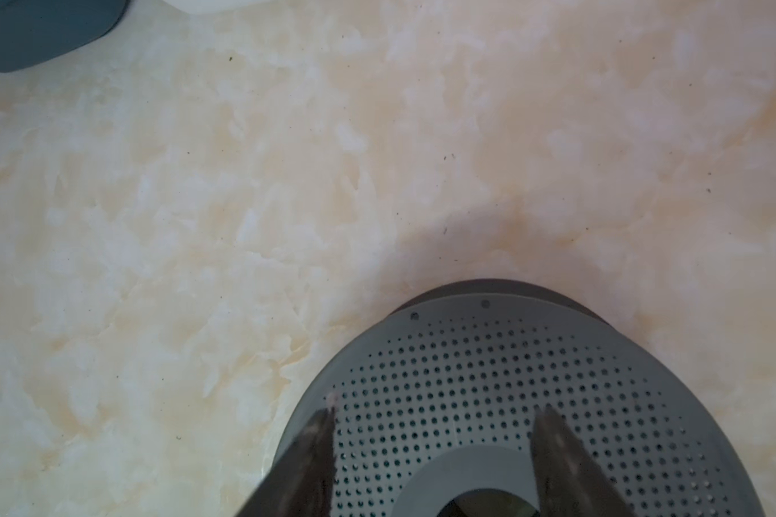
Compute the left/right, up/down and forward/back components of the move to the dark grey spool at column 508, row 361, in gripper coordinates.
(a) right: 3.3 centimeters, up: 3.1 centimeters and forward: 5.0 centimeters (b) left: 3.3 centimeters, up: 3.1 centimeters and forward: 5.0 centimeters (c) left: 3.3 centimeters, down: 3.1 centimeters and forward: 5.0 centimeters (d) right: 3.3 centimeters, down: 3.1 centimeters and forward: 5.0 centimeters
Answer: d
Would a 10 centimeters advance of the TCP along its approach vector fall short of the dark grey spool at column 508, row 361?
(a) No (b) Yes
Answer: a
